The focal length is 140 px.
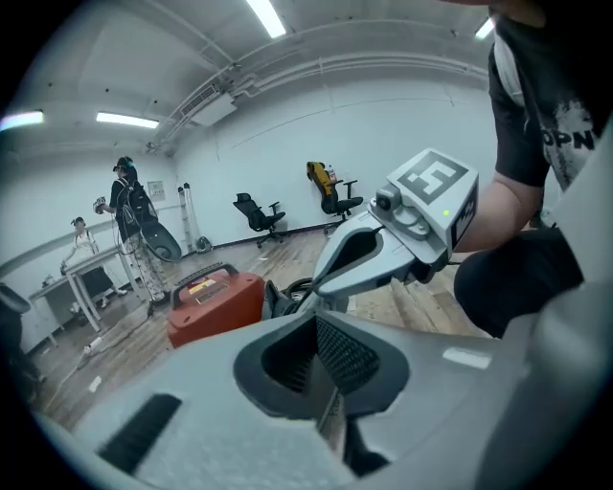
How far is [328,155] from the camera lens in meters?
2.370

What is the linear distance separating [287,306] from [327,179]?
2.238m

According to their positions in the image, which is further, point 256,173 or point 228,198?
point 228,198

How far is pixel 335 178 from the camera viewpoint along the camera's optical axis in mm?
1807

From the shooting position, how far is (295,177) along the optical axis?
2616mm

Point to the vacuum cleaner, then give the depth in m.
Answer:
(215, 301), 0.188 m

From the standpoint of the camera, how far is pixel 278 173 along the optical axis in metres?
2.653

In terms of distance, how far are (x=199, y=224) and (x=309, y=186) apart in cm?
328.9

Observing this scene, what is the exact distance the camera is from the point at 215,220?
3.326m

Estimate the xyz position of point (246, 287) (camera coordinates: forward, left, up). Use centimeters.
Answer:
(22.3, 10.7, -7.5)

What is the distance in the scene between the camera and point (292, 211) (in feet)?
9.343

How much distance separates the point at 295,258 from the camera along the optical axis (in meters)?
1.577

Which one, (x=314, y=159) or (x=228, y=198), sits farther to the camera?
(x=228, y=198)

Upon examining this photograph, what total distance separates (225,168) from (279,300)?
370.5 centimetres

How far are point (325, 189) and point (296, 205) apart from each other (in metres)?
0.820

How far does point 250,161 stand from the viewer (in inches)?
105.44

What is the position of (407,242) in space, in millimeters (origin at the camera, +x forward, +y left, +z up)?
(125, -92, 0)

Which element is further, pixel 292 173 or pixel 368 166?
pixel 292 173
